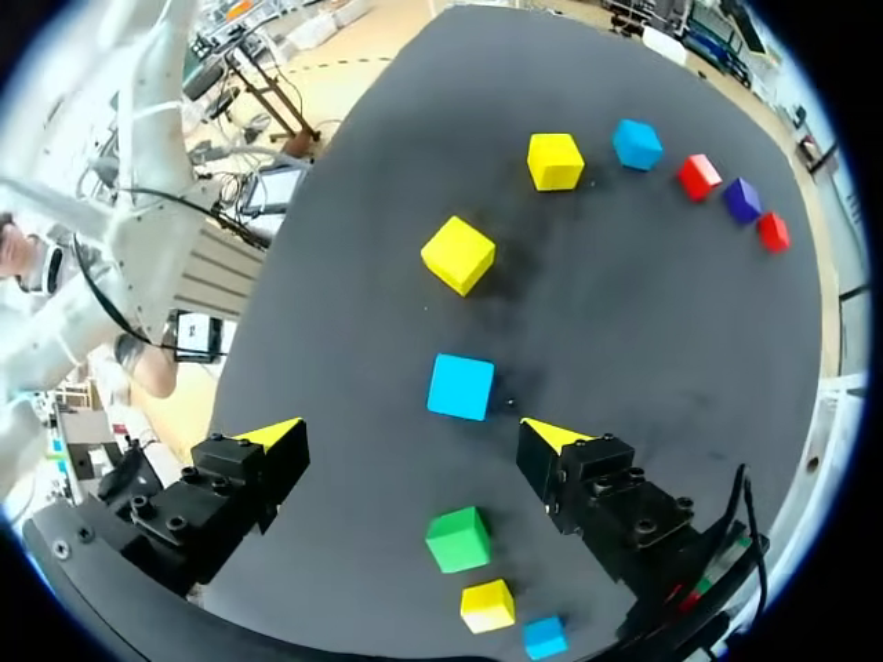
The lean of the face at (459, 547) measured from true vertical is 89 deg.
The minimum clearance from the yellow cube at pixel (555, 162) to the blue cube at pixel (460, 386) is 12 centimeters.
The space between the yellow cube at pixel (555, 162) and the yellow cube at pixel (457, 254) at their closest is 7 centimeters.
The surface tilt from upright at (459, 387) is 89 deg.
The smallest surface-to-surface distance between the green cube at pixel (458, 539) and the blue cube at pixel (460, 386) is 6 centimeters.
